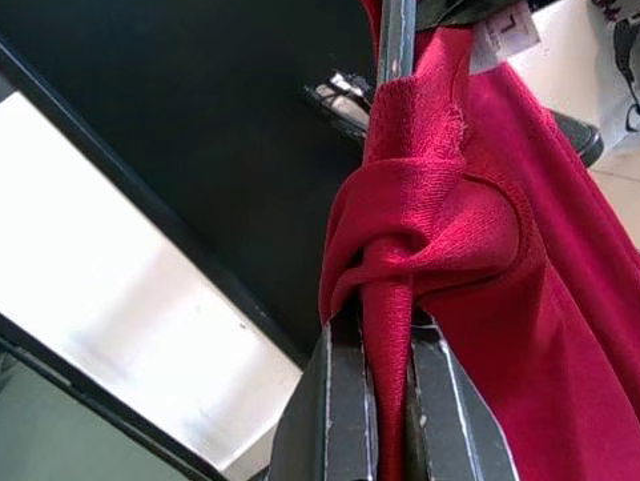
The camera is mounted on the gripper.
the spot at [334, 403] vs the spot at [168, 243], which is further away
The spot at [168, 243]
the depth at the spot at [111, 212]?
101.1 cm
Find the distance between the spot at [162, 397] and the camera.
111.1 cm
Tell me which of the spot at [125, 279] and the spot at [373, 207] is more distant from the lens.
The spot at [125, 279]
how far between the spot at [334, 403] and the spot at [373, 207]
3.2 cm
